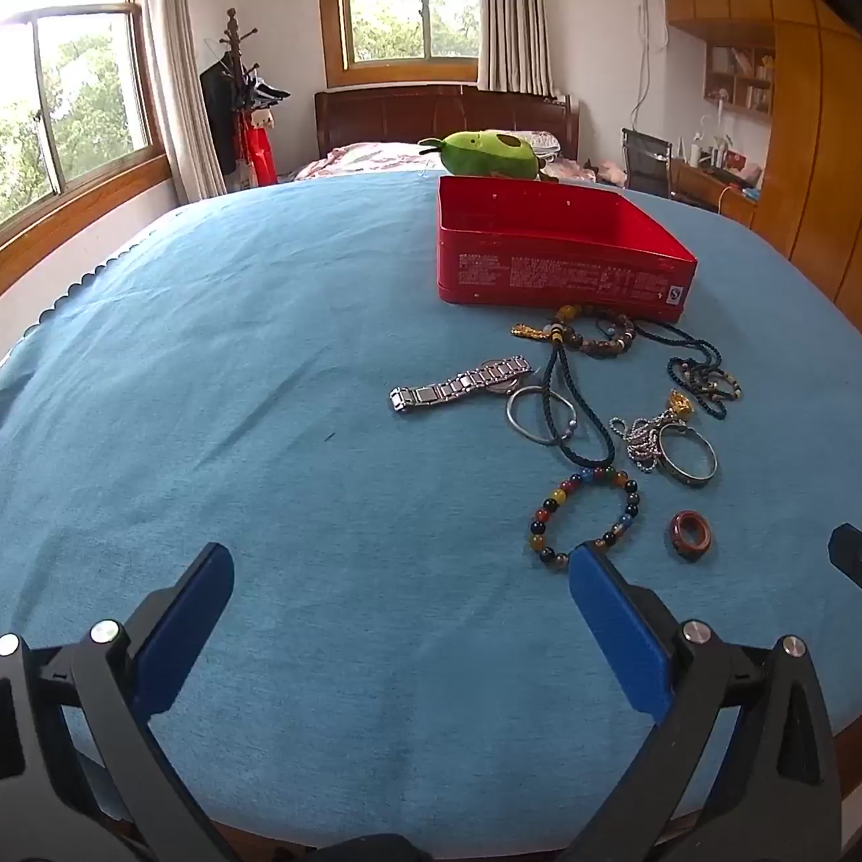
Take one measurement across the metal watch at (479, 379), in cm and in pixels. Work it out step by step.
Real size ≈ 10.4 cm
Edge pixels: (389, 398), (534, 369)
Apparent size = √((534 − 389)² + (398 − 369)²) = 148 px
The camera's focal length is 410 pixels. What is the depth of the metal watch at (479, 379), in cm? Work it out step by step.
Depth = focal length × real size / apparent size = 410 × 10.4 / 148 = 28.8 cm
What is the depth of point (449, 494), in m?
0.22
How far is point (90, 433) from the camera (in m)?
0.27
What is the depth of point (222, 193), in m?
1.80
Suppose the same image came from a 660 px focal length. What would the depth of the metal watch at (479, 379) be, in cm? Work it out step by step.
Depth = focal length × real size / apparent size = 660 × 10.4 / 148 = 46.4 cm
